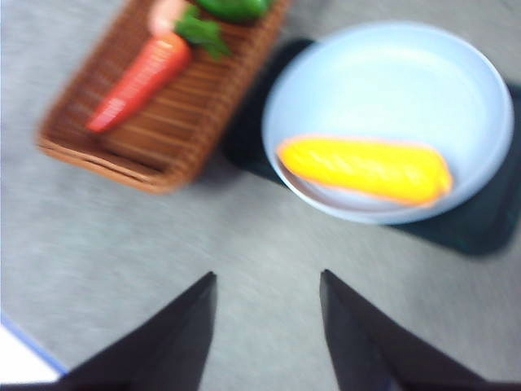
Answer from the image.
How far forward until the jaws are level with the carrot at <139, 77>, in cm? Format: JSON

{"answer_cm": 30.6}

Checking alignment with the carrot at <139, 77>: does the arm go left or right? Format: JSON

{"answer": "left"}

